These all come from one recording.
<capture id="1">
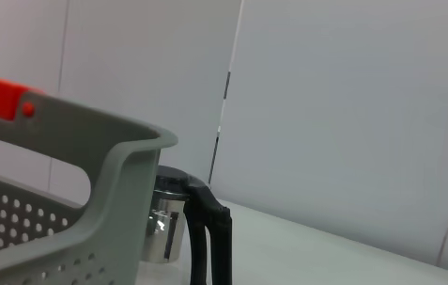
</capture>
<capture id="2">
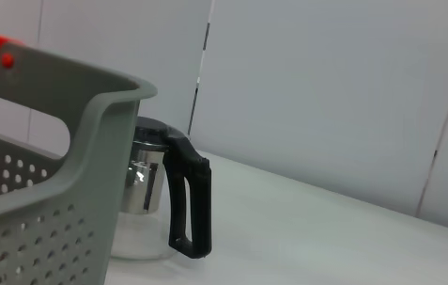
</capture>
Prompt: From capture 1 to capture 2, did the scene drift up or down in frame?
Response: up

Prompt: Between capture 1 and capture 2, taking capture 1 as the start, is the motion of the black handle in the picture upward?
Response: yes

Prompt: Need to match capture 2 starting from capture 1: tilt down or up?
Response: down

